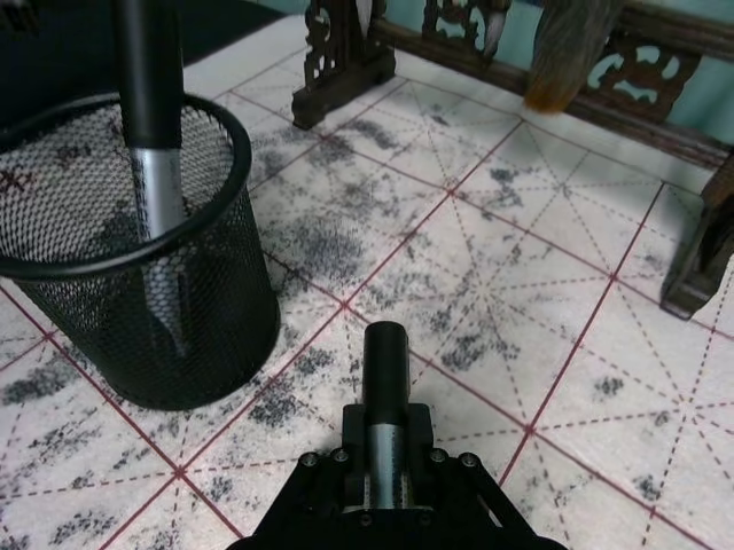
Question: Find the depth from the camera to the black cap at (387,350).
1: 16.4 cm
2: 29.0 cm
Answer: 1

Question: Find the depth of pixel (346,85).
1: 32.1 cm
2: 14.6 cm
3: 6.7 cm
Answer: 1

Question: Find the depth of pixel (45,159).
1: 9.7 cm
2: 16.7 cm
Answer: 2

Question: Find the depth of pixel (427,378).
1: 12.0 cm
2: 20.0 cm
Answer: 2

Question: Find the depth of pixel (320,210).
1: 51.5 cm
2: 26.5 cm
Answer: 2

